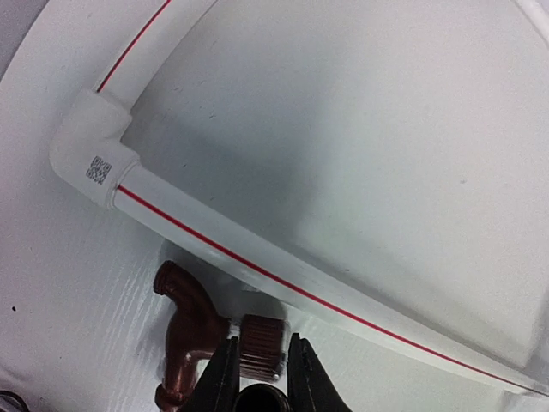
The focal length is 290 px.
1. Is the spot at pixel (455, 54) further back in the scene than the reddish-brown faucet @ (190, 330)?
Yes.
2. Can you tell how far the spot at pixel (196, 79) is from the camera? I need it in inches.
Somewhere near 6.4 in.
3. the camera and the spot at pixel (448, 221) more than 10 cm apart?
Yes.
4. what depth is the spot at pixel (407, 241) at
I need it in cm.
It's about 18.7 cm away.
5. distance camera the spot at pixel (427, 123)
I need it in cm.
Estimated at 18.6 cm.
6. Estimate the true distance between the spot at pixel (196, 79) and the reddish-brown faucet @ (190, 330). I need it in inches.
My estimate is 5.7 in.
